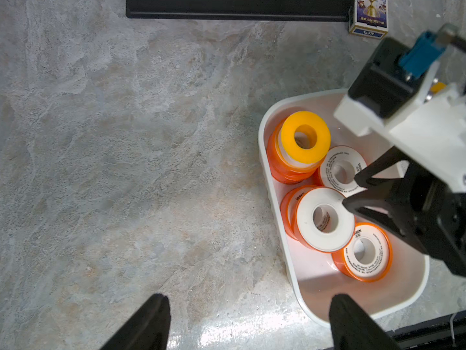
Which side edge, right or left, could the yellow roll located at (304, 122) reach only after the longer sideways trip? Left.
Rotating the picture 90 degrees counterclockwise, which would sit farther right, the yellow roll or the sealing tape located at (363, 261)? The sealing tape.
